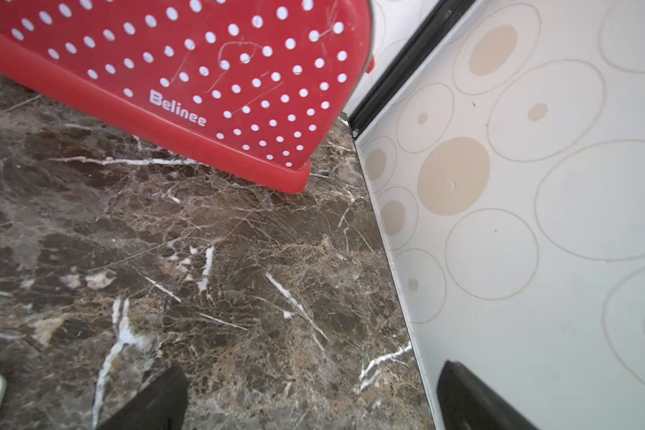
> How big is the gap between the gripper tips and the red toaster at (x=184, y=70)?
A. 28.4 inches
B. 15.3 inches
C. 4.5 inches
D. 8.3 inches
D. 8.3 inches
